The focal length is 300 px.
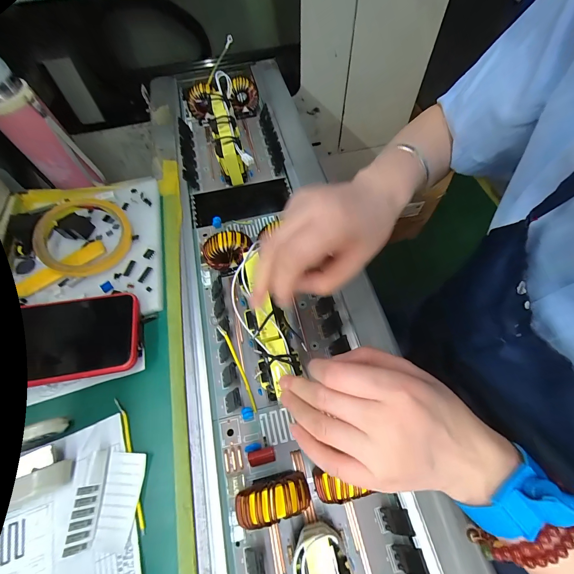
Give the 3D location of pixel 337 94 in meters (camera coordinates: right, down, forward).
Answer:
(0.106, -0.405, 0.625)

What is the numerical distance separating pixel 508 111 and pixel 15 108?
529mm

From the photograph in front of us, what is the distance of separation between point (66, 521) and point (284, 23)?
997 millimetres

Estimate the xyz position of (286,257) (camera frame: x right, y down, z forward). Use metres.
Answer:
(0.000, -0.018, 0.177)

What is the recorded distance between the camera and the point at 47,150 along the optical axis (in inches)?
16.21

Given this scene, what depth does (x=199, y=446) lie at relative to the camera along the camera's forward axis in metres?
0.248

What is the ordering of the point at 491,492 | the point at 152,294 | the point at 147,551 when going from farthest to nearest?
the point at 152,294
the point at 147,551
the point at 491,492

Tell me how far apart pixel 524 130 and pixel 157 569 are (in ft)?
1.435

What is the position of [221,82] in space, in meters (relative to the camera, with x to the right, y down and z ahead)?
(-0.091, -0.284, 0.413)

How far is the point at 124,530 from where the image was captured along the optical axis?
0.220m

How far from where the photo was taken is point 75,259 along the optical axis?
32.6 centimetres

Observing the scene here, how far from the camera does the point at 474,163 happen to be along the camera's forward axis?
299 mm

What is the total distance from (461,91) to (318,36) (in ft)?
1.173

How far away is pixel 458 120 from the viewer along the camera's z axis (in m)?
0.283

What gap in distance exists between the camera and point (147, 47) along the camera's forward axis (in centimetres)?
74.1

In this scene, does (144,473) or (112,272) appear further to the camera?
(112,272)

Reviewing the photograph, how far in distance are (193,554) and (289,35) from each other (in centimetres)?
107.9

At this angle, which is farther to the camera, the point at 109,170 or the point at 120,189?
the point at 109,170

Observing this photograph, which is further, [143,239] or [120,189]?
[120,189]

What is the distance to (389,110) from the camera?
697 millimetres

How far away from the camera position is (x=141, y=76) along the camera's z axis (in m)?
0.818

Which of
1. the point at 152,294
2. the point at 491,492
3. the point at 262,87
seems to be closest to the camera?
the point at 491,492

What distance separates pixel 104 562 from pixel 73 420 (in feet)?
0.361
